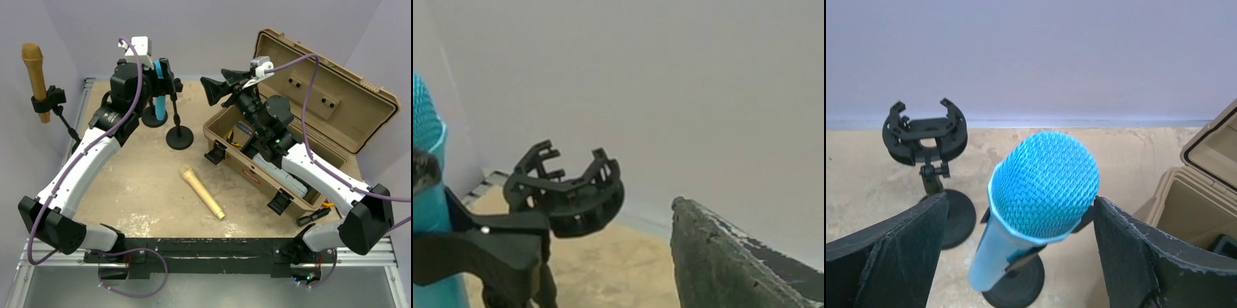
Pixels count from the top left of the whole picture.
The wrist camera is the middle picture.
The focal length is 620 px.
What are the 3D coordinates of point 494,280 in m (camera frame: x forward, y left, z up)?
(0.300, 0.062, -0.063)

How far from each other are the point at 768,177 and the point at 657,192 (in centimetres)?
15.1

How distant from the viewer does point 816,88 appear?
22.19 inches

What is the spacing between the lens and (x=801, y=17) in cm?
53.4

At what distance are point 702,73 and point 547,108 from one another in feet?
0.788

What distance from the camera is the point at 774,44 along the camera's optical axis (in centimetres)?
56.2

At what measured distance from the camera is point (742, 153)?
2.136 feet

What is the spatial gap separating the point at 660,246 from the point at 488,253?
0.459 metres

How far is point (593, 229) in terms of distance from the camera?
51.3 cm

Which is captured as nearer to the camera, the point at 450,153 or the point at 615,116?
the point at 615,116

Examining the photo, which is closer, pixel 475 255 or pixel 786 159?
pixel 475 255

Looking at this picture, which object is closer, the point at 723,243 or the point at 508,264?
the point at 723,243

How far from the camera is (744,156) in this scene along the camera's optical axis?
2.136ft

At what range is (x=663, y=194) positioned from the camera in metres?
0.753

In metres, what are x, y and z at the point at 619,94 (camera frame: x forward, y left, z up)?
(0.704, 0.001, 0.068)

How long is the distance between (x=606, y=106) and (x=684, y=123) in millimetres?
104

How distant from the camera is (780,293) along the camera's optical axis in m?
0.095
